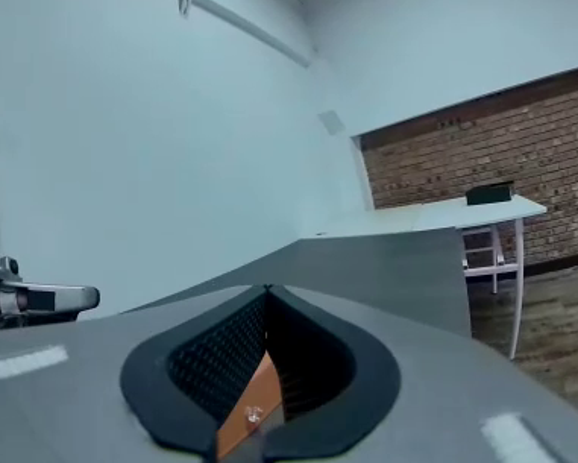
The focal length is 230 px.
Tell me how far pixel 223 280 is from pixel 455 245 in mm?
773

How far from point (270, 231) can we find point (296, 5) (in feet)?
6.746

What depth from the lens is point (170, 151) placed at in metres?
0.721

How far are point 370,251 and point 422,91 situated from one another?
4.336 ft

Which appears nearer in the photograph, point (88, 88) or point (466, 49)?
point (88, 88)

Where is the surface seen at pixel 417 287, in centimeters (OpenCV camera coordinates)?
(28.4, 13.3, 48.9)

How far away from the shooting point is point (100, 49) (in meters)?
0.469

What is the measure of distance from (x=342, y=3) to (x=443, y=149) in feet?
4.981

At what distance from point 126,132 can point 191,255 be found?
479mm

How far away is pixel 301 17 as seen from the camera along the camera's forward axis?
1.492 metres

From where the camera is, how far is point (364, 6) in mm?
1279

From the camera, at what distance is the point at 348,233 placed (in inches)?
46.69

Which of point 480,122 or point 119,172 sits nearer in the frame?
point 119,172

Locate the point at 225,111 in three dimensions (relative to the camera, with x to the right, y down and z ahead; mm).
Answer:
(-289, -536, 917)

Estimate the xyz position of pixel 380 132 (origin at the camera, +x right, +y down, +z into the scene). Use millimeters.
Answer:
(757, -772, 1689)

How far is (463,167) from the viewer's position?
4.615ft

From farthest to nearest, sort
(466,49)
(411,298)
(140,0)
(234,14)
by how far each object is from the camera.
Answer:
1. (466,49)
2. (234,14)
3. (140,0)
4. (411,298)

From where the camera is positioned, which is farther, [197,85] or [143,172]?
[197,85]

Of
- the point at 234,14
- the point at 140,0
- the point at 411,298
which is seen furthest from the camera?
the point at 234,14

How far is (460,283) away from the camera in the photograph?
44.5cm

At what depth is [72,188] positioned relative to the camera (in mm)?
480

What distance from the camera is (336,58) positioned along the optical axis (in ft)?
5.162

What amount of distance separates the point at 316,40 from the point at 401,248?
1.944 m
